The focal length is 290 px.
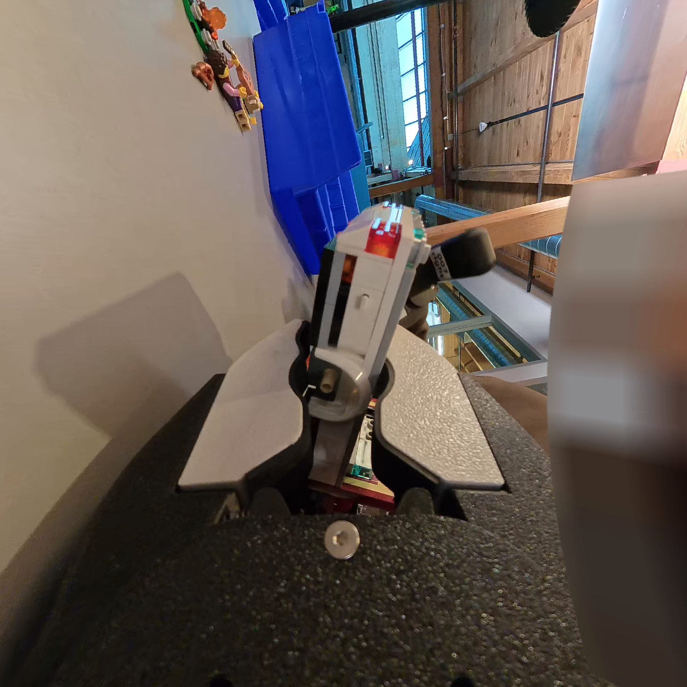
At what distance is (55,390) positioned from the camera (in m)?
0.067

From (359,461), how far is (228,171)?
0.210 m

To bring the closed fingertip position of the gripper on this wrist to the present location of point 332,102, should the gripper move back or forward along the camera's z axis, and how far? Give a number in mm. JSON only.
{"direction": "forward", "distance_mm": 173}

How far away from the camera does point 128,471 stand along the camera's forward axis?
0.213 ft

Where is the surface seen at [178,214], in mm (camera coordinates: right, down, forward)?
(-75, -58, 131)

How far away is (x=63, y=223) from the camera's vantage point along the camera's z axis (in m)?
0.076

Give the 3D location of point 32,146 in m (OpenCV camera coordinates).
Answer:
(-0.078, -0.049, 0.072)

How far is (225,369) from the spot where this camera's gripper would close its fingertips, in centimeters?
6.3

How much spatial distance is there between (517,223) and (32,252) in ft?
6.908

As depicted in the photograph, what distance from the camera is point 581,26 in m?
2.691

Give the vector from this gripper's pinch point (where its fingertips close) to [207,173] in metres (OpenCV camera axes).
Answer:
(-0.079, -0.091, 0.026)

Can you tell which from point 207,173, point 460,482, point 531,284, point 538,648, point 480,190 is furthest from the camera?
point 480,190

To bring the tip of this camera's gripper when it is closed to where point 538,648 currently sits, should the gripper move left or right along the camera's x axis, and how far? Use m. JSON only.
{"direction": "right", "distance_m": 0.027}

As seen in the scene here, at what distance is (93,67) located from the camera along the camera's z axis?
97 mm

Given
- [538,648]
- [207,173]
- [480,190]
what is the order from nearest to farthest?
[538,648] < [207,173] < [480,190]

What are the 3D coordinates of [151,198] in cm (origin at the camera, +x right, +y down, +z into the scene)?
(-7.6, -5.8, 11.4)

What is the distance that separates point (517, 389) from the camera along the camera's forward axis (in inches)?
18.76

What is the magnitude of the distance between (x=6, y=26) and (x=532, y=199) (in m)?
4.781

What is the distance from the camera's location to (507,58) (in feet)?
11.106

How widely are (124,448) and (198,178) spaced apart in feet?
0.470

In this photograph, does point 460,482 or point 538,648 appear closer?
point 538,648

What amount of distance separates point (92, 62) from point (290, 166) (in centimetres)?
23.7

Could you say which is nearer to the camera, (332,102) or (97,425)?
(97,425)

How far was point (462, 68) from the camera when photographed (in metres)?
4.800

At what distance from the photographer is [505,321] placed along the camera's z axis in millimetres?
3160

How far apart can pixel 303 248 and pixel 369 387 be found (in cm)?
35.4

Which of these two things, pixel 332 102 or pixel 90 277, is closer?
pixel 90 277
